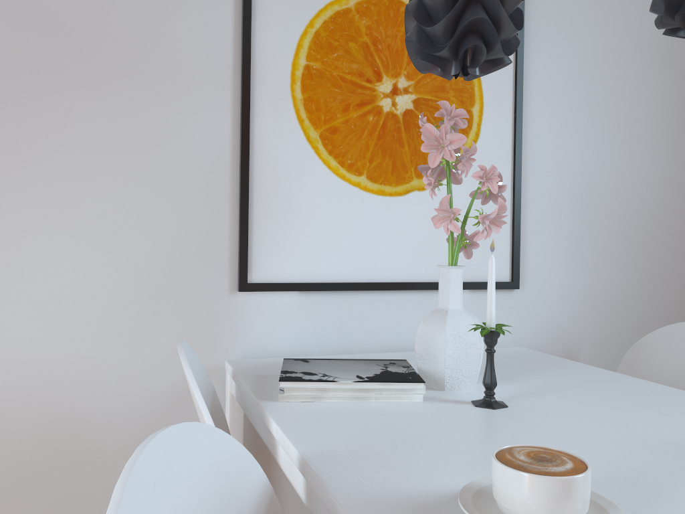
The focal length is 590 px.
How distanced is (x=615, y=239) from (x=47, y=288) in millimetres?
1583

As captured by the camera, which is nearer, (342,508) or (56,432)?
(342,508)

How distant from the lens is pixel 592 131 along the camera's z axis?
1.77 m

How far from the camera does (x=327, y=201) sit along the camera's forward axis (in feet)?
4.96

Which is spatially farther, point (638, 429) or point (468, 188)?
point (468, 188)

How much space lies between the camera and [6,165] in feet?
4.24

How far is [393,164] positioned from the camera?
157cm

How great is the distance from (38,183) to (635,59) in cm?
173

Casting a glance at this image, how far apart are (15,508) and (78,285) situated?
0.51 m

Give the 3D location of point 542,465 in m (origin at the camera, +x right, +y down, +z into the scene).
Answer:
(0.21, 0.21, 0.58)

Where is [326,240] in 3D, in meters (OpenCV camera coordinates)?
(0.00, -0.02, 1.51)

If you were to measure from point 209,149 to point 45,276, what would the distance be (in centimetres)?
47

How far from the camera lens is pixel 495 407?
1.02 metres

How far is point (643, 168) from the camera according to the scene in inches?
72.3

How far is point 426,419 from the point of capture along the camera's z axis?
3.12 feet

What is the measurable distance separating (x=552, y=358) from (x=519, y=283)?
0.84 feet

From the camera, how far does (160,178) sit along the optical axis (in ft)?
4.57

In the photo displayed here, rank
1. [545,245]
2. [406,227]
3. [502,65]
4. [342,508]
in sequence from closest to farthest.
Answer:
[342,508], [502,65], [406,227], [545,245]

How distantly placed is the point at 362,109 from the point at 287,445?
3.14ft

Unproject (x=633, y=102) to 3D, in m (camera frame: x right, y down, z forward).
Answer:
(0.95, -0.46, 1.82)

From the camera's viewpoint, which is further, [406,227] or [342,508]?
[406,227]

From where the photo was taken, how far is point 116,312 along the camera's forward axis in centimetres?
137

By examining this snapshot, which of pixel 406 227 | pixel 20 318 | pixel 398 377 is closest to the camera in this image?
pixel 398 377
